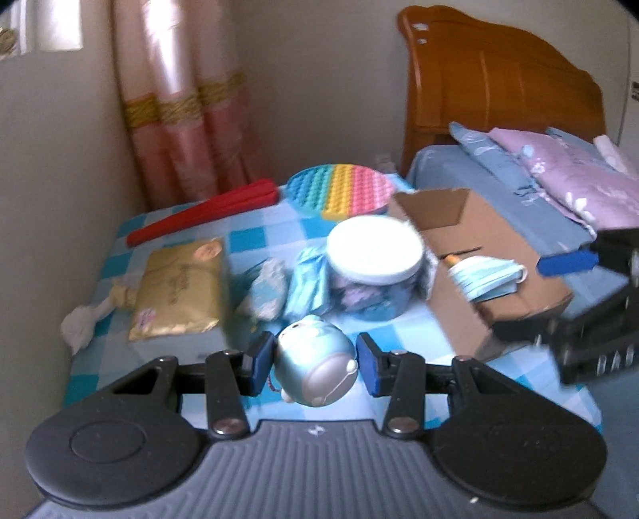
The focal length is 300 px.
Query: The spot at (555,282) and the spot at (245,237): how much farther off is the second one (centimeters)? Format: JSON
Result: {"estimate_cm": 18.8}
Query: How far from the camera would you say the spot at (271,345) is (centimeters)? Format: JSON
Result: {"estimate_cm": 13.3}
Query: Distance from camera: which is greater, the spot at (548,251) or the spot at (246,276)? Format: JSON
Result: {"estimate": "spot at (548,251)"}
